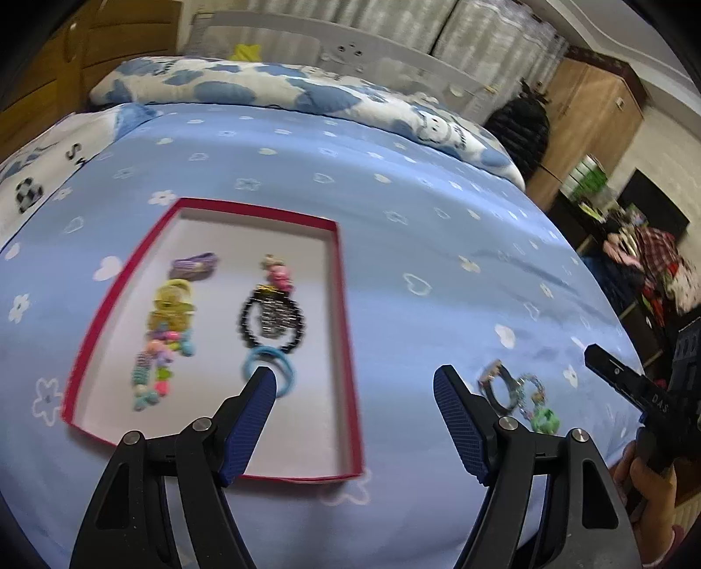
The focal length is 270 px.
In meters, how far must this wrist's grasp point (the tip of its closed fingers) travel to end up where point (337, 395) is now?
0.08

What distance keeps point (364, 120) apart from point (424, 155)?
253mm

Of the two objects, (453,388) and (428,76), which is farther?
(428,76)

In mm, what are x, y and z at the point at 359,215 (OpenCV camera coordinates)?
(7, -130, 403)

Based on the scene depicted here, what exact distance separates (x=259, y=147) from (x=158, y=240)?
13.54 inches

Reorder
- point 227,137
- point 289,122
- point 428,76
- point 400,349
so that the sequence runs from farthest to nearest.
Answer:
1. point 428,76
2. point 289,122
3. point 227,137
4. point 400,349

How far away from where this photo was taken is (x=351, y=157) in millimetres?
563

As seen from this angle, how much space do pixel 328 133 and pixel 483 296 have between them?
1.963 ft

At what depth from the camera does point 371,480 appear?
0.16 m

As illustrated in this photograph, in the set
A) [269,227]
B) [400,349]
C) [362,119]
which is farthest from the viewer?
[362,119]

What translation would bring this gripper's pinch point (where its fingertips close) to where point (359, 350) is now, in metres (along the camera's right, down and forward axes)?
(0.004, 0.012, 0.111)

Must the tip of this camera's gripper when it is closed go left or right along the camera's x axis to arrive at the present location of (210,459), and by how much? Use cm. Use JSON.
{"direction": "left", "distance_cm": 4.1}

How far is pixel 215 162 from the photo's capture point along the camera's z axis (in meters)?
0.39

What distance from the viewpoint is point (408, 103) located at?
0.94m

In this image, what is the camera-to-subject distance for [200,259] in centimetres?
23.2

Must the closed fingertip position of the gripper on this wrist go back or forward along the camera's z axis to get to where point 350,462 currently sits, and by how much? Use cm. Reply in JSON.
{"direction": "forward", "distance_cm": 3.1}

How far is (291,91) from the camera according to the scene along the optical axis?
0.69 metres

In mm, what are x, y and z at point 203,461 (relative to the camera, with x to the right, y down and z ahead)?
(-41, 44, 54)

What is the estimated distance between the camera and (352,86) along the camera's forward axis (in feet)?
2.79

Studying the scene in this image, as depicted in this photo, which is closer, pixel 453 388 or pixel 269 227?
pixel 453 388

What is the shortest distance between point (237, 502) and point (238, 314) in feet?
0.51

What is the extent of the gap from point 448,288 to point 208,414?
0.32 m

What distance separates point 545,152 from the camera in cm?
162.5

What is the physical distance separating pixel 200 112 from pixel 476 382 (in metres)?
0.90

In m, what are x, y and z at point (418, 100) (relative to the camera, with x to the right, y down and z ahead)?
(0.338, -1.059, 1.114)

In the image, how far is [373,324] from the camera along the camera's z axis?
10.62 inches

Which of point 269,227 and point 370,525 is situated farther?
point 269,227
